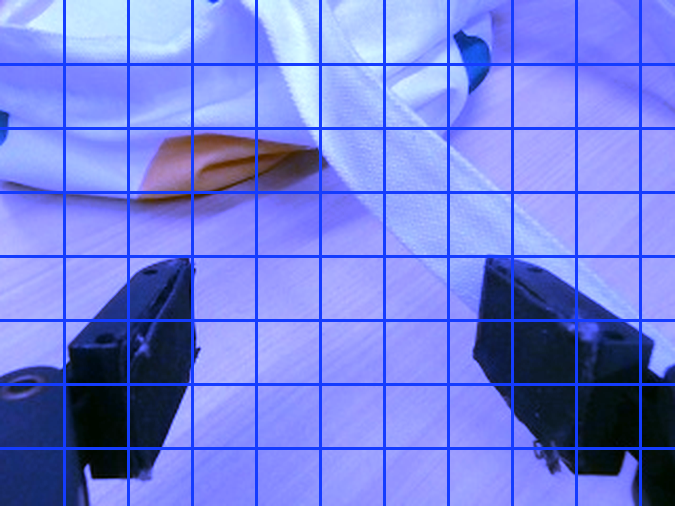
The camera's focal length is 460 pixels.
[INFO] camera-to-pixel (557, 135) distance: 230 mm
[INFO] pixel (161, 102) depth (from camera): 149 mm
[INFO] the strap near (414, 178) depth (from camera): 122 mm
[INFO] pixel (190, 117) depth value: 150 mm
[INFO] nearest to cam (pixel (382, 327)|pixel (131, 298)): pixel (131, 298)
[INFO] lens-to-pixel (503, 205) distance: 101 mm
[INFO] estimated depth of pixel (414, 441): 135 mm
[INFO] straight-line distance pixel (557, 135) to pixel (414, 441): 169 mm
